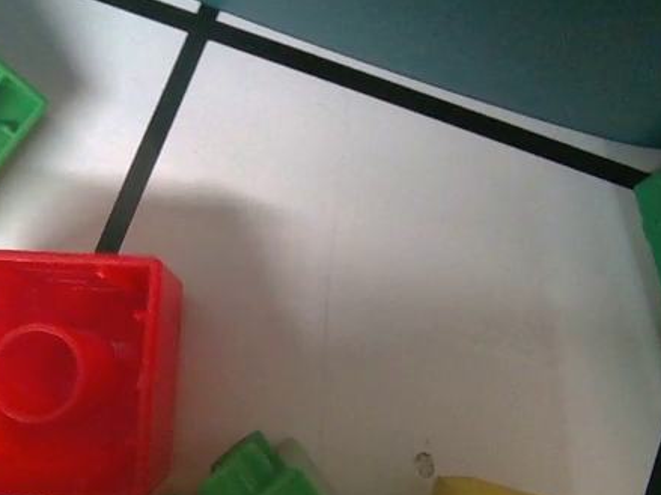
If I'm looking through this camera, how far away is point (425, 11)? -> 8.8 cm
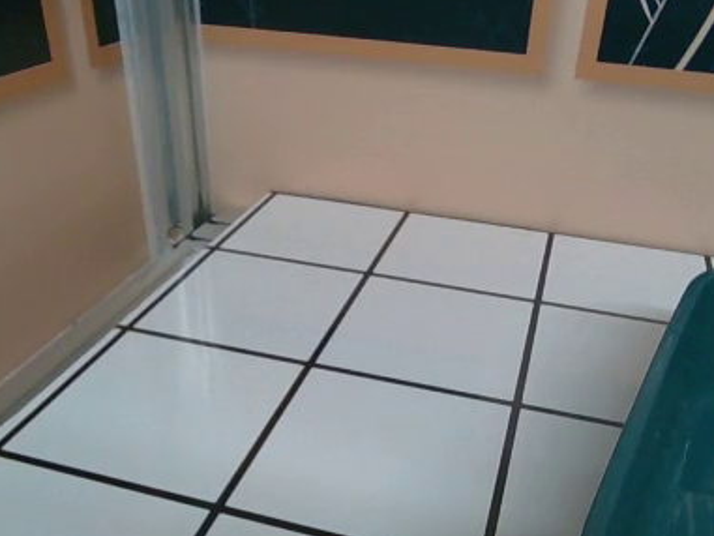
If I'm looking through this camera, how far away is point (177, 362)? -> 35.5 cm
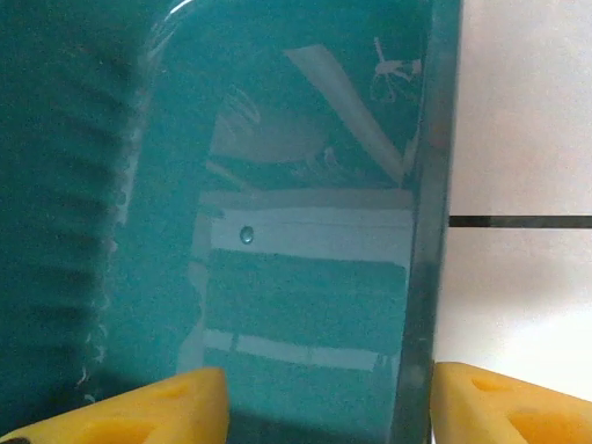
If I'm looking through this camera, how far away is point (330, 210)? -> 16.4 cm
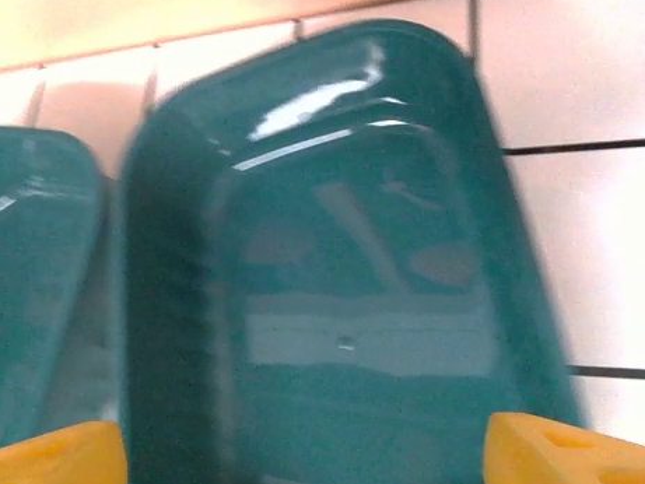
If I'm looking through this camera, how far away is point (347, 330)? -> 25.8 cm
